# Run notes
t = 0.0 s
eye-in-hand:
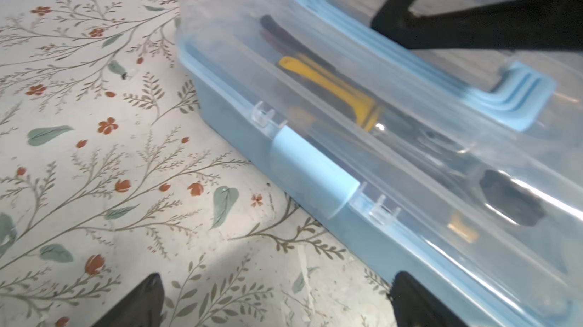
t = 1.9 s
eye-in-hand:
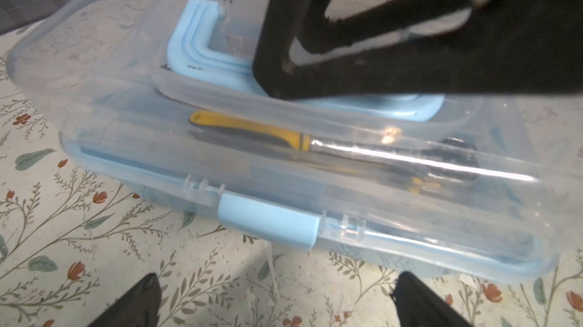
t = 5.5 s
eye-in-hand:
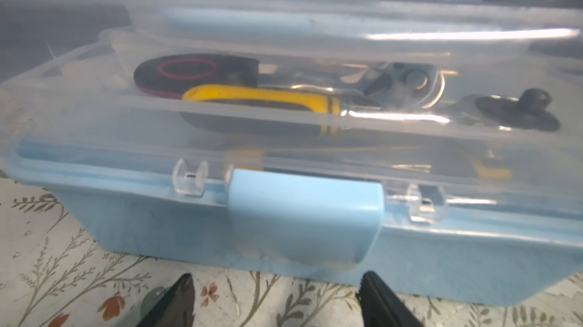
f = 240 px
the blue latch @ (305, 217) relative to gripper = 0.9 cm to the right, then 3.7 cm up, then 0.4 cm back
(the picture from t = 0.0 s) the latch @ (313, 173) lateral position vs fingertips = 2.0 cm to the right
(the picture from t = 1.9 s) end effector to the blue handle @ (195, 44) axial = 5.5 cm
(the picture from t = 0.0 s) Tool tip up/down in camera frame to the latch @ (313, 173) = up
